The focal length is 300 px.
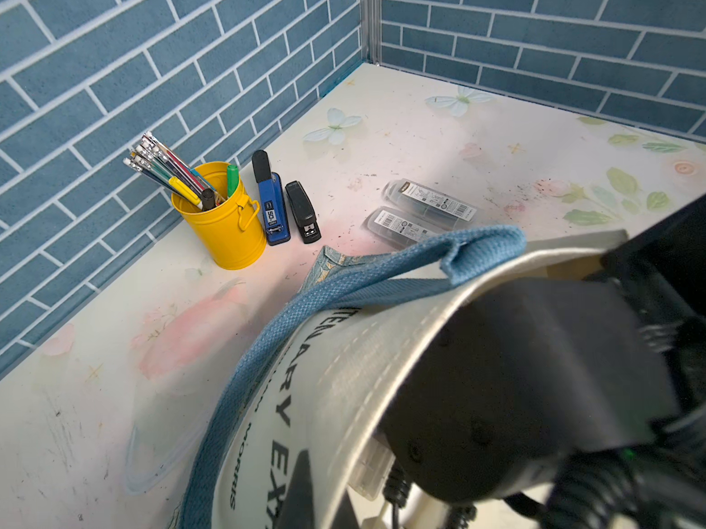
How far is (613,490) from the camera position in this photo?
0.067 meters

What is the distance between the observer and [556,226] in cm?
45.9

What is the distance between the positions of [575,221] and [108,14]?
0.655m

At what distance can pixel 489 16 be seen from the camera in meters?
0.609

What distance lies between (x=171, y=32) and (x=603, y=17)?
647mm

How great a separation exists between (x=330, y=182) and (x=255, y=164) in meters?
0.130

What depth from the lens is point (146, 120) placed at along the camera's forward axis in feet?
1.415

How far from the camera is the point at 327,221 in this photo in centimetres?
49.1

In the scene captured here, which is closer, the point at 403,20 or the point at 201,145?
the point at 201,145

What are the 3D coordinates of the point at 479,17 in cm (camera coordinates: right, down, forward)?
(22.7, -42.4, 61.7)

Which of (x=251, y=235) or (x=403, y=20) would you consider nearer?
(x=251, y=235)

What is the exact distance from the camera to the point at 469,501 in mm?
88

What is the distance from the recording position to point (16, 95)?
31.4 cm

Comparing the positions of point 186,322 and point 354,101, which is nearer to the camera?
point 186,322

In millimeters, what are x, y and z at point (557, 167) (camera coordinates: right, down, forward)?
(312, -138, 523)

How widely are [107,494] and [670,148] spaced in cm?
88.2

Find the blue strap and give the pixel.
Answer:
(267, 328)

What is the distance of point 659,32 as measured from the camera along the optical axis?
519 millimetres
